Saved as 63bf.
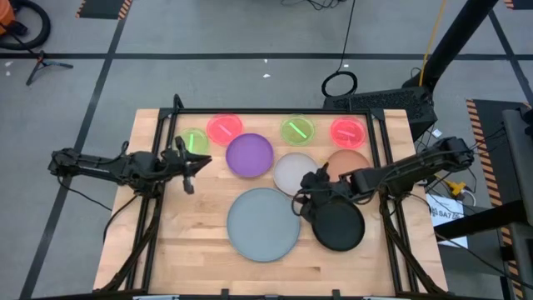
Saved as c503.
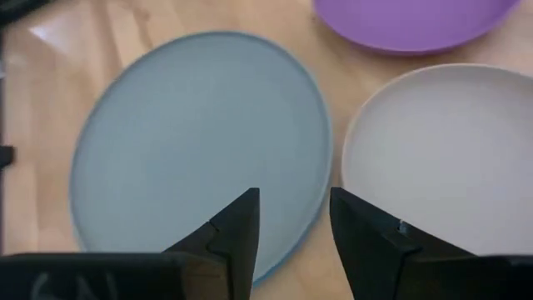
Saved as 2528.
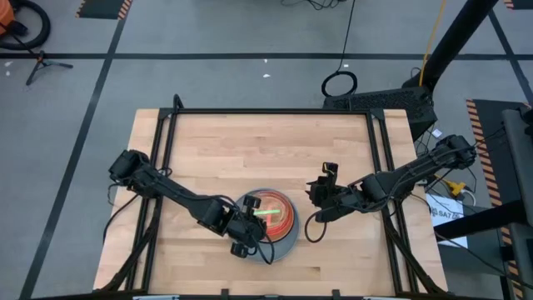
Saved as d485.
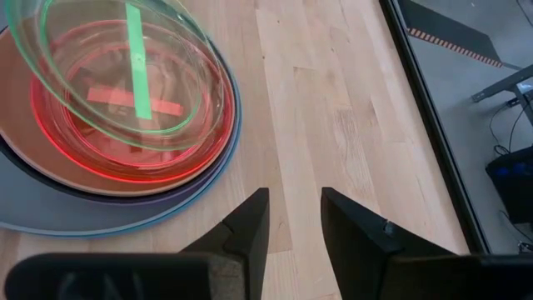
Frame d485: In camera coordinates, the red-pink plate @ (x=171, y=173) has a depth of 23 centimetres.
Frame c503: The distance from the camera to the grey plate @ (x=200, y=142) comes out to 28 centimetres.
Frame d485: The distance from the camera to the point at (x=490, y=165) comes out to 237 centimetres.
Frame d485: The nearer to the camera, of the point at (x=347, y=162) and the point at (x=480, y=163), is the point at (x=347, y=162).
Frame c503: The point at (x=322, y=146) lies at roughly 24 centimetres from the camera.
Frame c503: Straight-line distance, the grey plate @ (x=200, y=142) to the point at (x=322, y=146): 12 centimetres.
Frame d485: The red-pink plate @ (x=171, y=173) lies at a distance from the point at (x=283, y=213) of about 14 centimetres.
